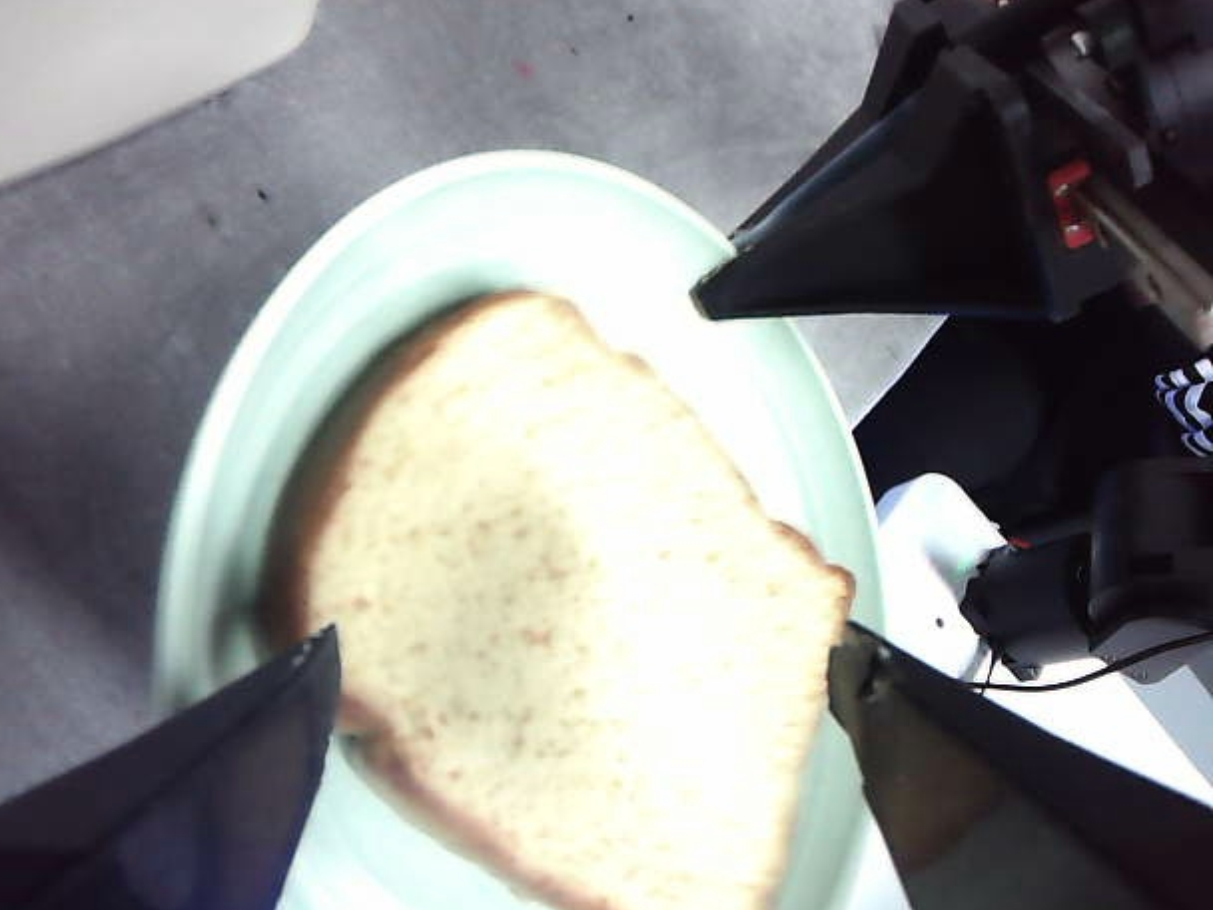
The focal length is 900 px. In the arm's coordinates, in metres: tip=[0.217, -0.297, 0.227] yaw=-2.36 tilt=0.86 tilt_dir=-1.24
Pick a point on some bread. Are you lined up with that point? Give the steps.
Bread: at (555, 631)
Where the gripper would land if lowered straight down: (509, 687)
Offset right in the image ≈ 0.008 m
Offset up in the image ≈ 0.010 m
Image right, in the arm's axes = (cos(yaw), sin(yaw)) = (cos(-2.36), sin(-2.36)) = (-0.710, -0.704)
Image up, in the arm's axes = (-sin(yaw), cos(yaw)) = (0.704, -0.710)
Move = offset right × image right + offset up × image up = 0.008 × (-0.710, -0.704) + 0.010 × (0.704, -0.710) = (0.001, -0.013) m
New position = tip + move = (0.217, -0.297) + (0.001, -0.013) = (0.218, -0.310) m
Length of the move = √(0.001² + (-0.013)²) = 0.013 m
Lined up (within 0.02 m)? 0.013 < 0.02, so yes
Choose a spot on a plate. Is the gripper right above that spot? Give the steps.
Plate: at (236, 452)
Where the gripper would land if lowered straight down: (509, 687)
Offset right in the image ≈ -0.050 m
Offset up in the image ≈ 0.032 m
Image right, in the arm's axes = (cos(yaw), sin(yaw)) = (cos(-2.36), sin(-2.36)) = (-0.710, -0.704)
Image up, in the arm's axes = (-sin(yaw), cos(yaw)) = (0.704, -0.710)
Move = offset right × image right + offset up × image up = -0.050 × (-0.710, -0.704) + 0.032 × (0.704, -0.710) = (0.058, 0.012) m
New position = tip + move = (0.217, -0.297) + (0.058, 0.012) = (0.275, -0.285) m
Length of the move = √(0.058² + 0.012²) = 0.059 m
Lined up (within 0.02 m)? 0.059 ≥ 0.02, so no
